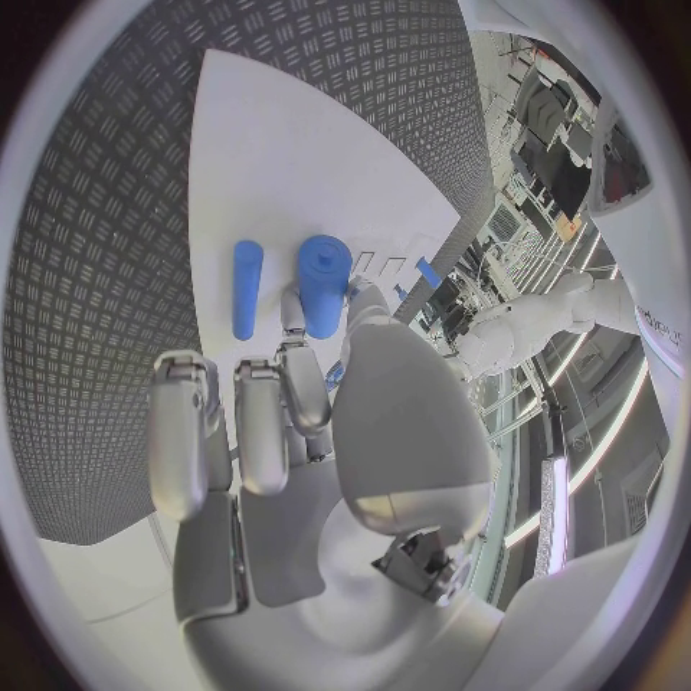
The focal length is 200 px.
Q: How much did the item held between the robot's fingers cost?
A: Can't tell from the photo.
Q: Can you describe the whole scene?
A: A grey robotic hand reaches over a white surface and has its fingertips at a blue cylinder, with another, slimmer blue cylinder nearby. Dark patterned material borders the white surface. On the right are a white robot arm and a cluttered indoor space with bright strip lights.
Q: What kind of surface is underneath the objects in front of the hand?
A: They are on a smooth white surface, with dark patterned material around it.
Q: How far is the thinner blue cylinder at (246,288) located from the spot at pixel (323,199)? Roughly is fine.
A: About 0.06 m.
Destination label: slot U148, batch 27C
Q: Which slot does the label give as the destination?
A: Slot U148
